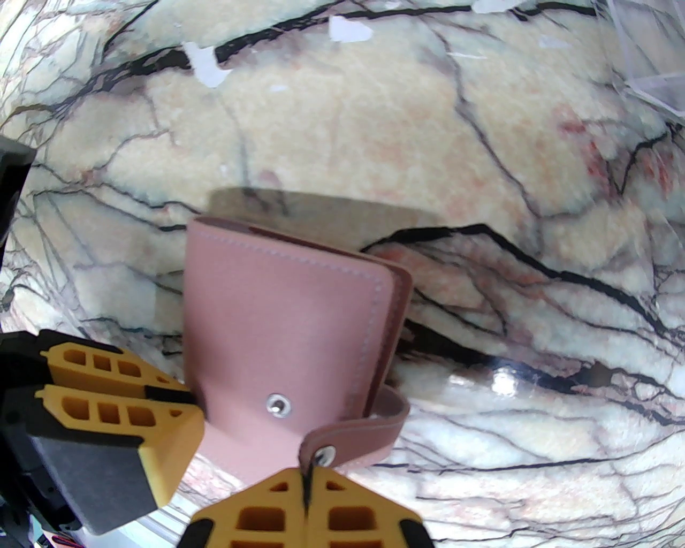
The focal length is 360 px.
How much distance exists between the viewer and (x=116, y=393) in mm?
117

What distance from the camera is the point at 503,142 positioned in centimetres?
9.0

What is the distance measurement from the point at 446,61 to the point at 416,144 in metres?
0.031

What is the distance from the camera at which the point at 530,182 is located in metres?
0.090

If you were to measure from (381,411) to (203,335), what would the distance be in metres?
0.067

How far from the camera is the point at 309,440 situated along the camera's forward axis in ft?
0.286

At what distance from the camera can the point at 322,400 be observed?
0.100 meters

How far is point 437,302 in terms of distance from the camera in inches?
4.27

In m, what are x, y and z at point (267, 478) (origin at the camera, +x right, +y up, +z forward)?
(-0.010, -0.049, 0.077)

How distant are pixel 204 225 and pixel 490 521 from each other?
0.175 meters

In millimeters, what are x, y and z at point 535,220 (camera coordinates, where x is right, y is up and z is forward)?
(69, 17, 92)

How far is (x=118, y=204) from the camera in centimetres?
14.8

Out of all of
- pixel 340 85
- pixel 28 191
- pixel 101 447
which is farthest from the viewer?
pixel 28 191

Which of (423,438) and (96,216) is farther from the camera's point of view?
(96,216)

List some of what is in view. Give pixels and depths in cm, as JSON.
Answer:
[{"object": "snap stud", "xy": [277, 405], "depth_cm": 10.8}, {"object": "strap", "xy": [364, 432], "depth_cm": 9.5}, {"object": "card holder", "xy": [277, 320], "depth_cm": 10.3}]

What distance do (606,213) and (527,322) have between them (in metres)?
0.046

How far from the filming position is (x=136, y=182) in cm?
14.1

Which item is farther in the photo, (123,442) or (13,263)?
(13,263)
